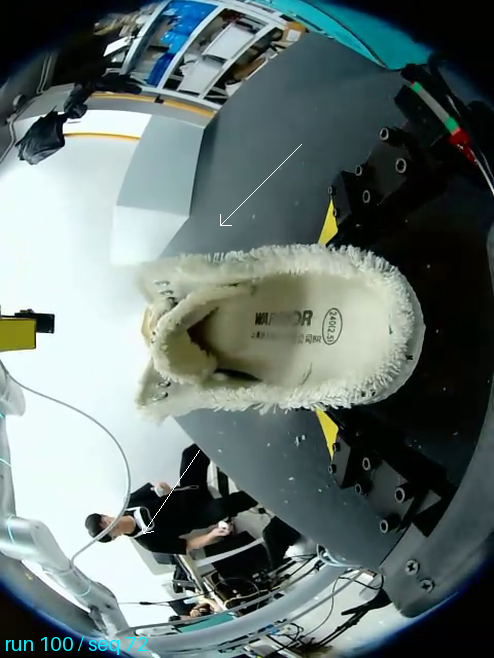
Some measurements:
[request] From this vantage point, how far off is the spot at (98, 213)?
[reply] 1142 mm.
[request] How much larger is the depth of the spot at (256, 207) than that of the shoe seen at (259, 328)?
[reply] 48 mm.
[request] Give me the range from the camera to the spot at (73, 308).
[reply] 1098 mm.
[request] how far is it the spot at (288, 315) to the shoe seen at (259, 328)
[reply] 25 mm.
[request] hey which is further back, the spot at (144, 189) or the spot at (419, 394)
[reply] The spot at (144, 189).
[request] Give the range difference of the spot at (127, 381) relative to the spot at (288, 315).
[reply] 1185 mm.
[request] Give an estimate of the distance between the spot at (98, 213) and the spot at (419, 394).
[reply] 1786 mm.
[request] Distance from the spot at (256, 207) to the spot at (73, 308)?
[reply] 1451 mm.
